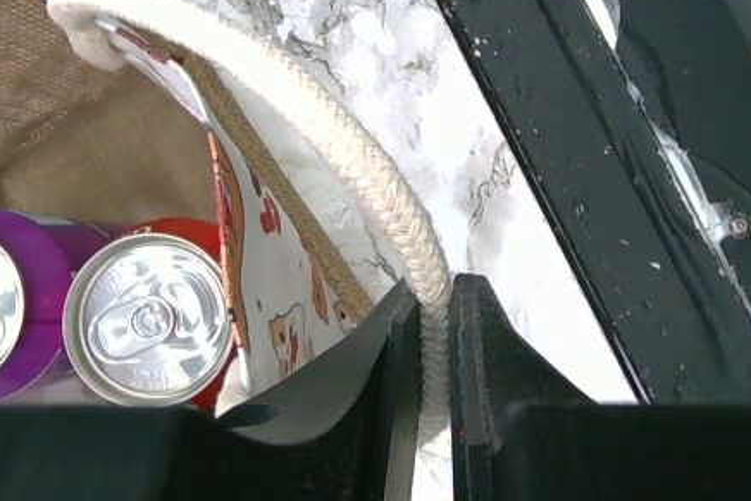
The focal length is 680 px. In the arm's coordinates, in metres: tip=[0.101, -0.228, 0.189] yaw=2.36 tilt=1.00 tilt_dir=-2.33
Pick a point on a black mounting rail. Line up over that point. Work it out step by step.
Black mounting rail: pixel (605, 93)
Going straight down, the gripper lands at: (464, 292)
Gap right in the picture ≈ 0.070 m
Gap up in the picture ≈ 0.096 m
Picture right, in the arm's axes = (cos(yaw), sin(yaw)) = (cos(2.36), sin(2.36)) = (-0.710, 0.704)
Picture up, in the arm's axes = (-sin(yaw), cos(yaw)) = (-0.704, -0.710)
Move = gap right * picture right + gap up * picture up = 0.070 * (-0.710, 0.704) + 0.096 * (-0.704, -0.710) = (-0.117, -0.019) m
Target = tip + move = (0.101, -0.228) + (-0.117, -0.019) = (-0.016, -0.247) m
Length of the move = sqrt((-0.117)^2 + (-0.019)^2) = 0.119 m
Lined up before moving (within 0.02 m)? 0.119 >= 0.02, so no
